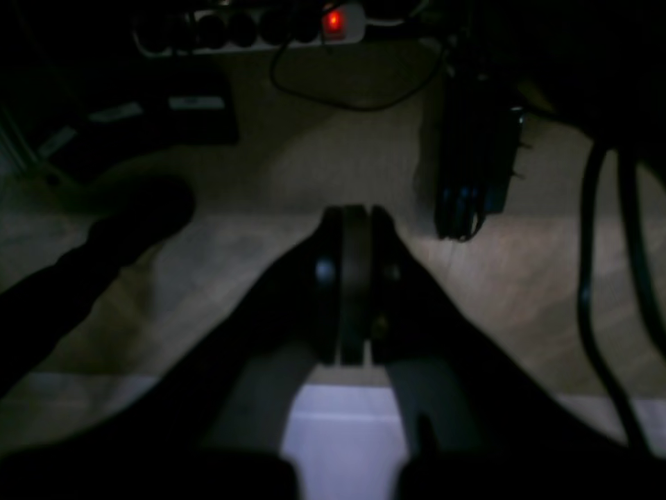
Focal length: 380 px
nearest pick (pixel column 331, row 175, pixel column 11, row 200) = pixel column 331, row 175
pixel column 348, row 160 depth (cm) = 58.9
pixel column 441, row 212 camera range (cm) = 60.5
pixel column 105, row 112 depth value (cm) = 50.9
pixel column 272, row 114 camera depth (cm) = 55.8
pixel column 235, row 156 depth estimate (cm) = 60.6
